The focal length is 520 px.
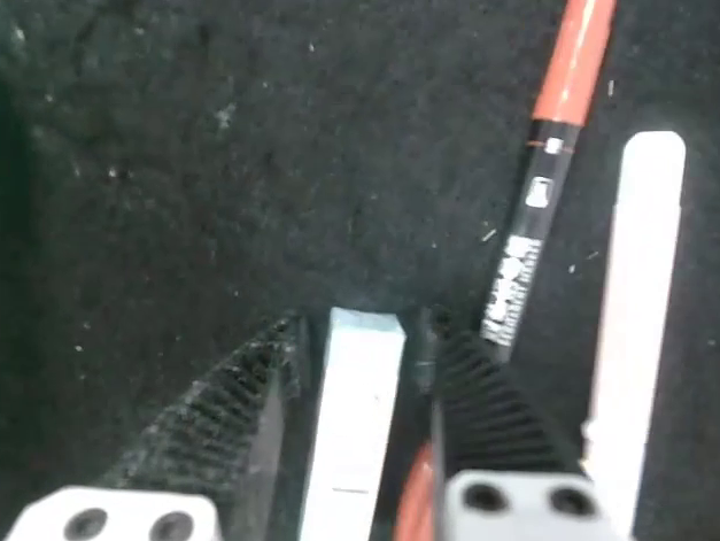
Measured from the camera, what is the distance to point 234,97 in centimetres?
11.5

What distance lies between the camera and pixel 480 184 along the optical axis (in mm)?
121

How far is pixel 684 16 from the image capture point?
114 mm

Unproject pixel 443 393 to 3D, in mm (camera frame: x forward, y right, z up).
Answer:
(103, 16, -24)

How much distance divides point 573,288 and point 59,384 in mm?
130

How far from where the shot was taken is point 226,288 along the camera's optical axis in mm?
126

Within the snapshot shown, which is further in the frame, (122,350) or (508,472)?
(122,350)

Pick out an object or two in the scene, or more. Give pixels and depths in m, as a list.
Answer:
- white bar (354,430): 0.125 m
- orange pen (555,165): 0.116 m

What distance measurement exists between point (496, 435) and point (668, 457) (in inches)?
3.10

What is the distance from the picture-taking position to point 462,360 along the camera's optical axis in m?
0.112

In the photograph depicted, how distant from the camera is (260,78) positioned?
0.375 ft

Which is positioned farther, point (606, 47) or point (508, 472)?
point (606, 47)

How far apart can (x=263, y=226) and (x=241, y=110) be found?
27 millimetres

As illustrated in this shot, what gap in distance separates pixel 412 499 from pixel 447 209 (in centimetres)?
7.4

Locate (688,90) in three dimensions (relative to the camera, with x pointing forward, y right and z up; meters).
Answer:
(0.118, 0.074, 0.041)

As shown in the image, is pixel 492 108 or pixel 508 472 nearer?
pixel 508 472

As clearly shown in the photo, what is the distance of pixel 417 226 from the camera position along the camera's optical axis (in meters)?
0.124

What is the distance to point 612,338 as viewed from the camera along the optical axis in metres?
0.130
